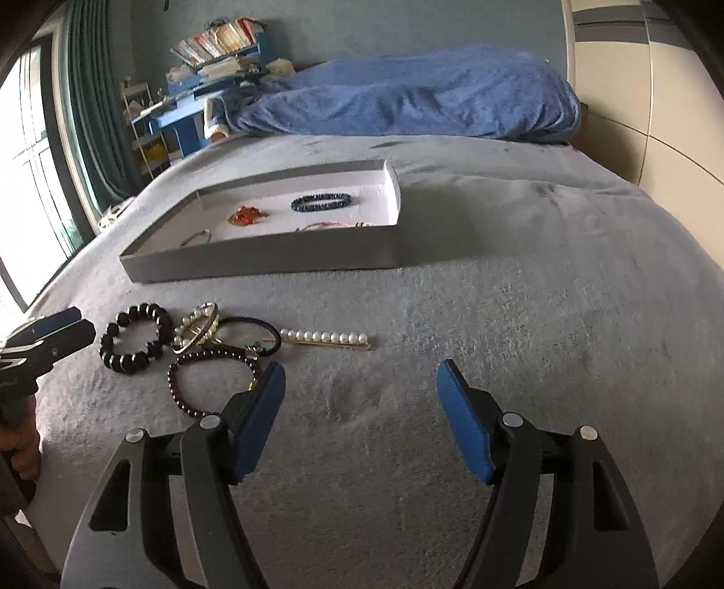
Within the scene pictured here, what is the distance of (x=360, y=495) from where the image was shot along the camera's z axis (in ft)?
0.32

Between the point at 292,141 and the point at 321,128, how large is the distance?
141 mm

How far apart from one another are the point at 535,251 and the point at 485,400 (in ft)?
0.63

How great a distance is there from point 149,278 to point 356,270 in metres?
0.22

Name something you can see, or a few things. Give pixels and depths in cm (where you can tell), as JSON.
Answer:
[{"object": "black hair tie", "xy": [250, 335]}, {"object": "pearl hair clip", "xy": [323, 339], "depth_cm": 16.2}, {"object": "shallow grey box", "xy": [272, 258], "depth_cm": 20.9}, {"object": "small dark bead bracelet", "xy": [212, 375]}]

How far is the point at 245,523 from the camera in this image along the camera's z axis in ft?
0.28

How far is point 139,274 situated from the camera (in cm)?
22.6

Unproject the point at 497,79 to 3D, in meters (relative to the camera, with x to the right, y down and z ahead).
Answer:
(0.449, -0.702, 0.609)

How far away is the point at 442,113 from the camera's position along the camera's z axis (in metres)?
0.72

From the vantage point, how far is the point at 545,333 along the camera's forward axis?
0.15 m

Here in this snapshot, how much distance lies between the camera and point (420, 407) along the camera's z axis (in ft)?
0.42

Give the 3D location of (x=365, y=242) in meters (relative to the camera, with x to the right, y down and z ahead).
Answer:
(0.005, -0.039, 0.196)

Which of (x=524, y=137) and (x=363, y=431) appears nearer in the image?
(x=363, y=431)

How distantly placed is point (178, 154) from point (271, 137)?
4.251 ft

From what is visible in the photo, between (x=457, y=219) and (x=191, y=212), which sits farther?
(x=191, y=212)

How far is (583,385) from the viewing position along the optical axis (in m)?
0.12

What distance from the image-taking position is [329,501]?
95 mm

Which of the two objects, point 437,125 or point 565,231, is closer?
point 565,231
